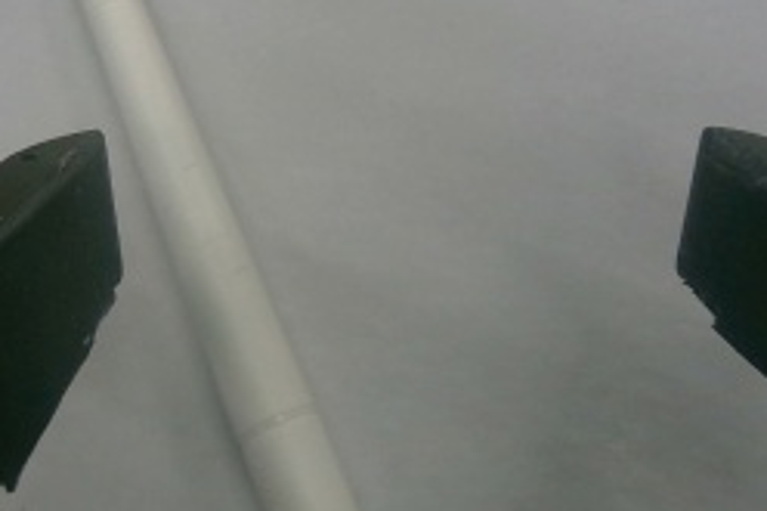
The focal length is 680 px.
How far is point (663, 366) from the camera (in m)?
0.110
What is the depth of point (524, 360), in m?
0.111
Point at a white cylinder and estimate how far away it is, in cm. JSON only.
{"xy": [301, 484], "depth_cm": 10.0}
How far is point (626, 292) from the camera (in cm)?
11.6
